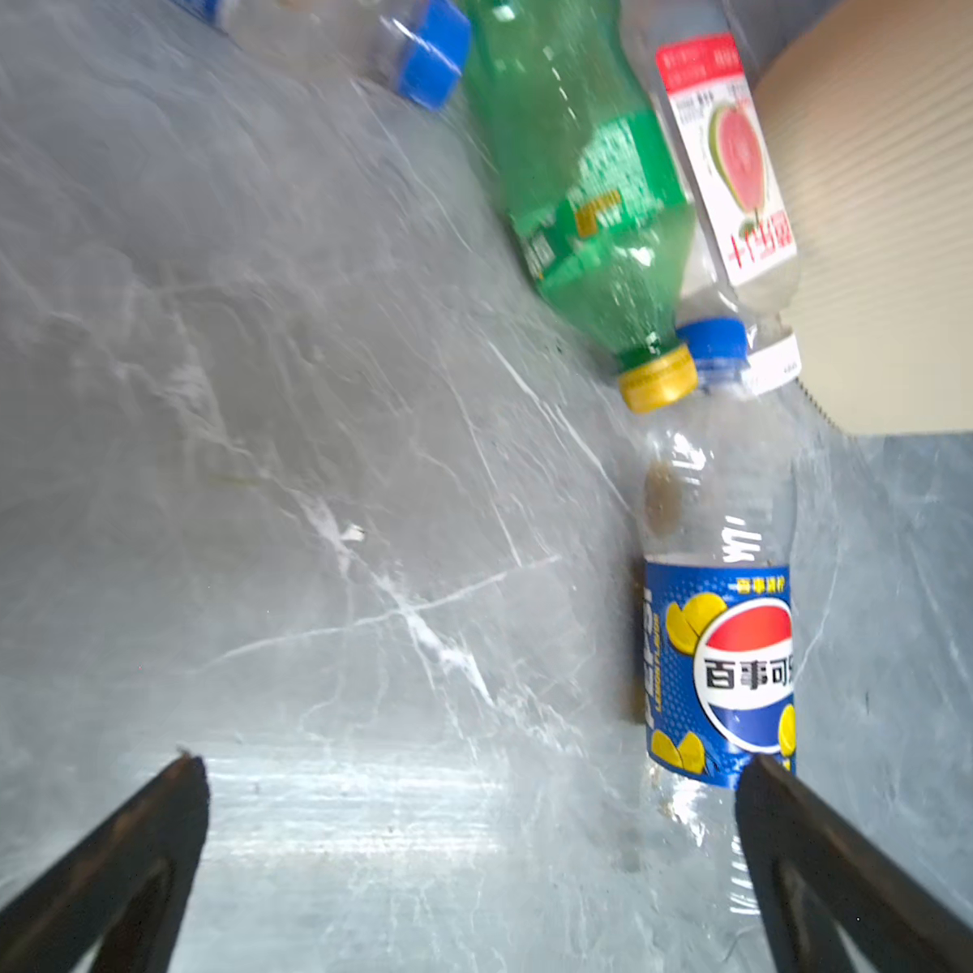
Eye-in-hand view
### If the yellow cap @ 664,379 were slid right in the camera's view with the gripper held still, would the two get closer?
no

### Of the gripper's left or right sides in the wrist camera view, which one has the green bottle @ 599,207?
right

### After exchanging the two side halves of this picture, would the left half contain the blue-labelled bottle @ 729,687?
yes

